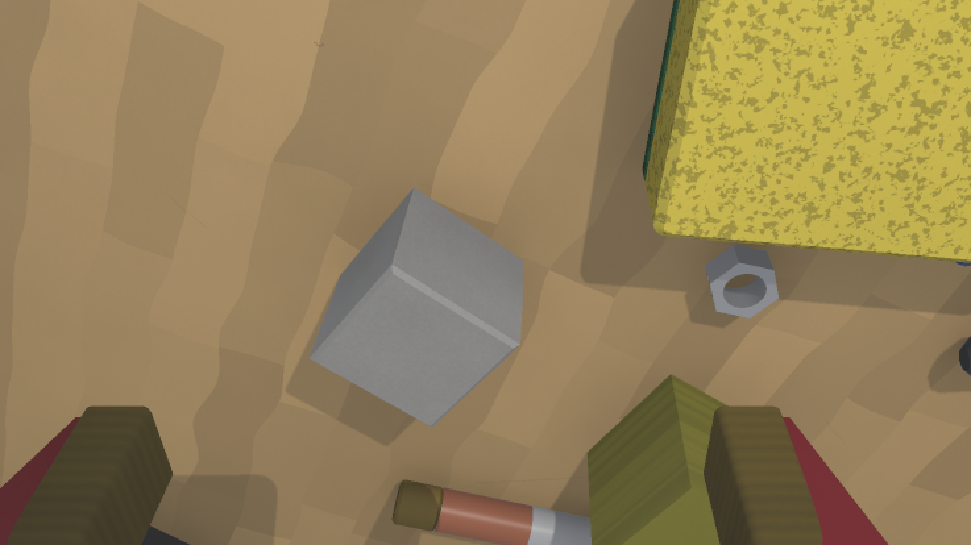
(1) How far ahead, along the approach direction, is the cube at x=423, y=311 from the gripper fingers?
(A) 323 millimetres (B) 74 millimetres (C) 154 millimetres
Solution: B
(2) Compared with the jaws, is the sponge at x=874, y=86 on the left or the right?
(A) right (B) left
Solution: A
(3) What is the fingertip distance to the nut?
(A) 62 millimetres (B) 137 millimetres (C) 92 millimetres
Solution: B
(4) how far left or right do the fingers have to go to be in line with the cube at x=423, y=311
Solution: 12 millimetres left
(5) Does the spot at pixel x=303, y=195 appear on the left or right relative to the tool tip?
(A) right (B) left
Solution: B
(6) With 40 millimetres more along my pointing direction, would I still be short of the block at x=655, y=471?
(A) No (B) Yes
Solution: B
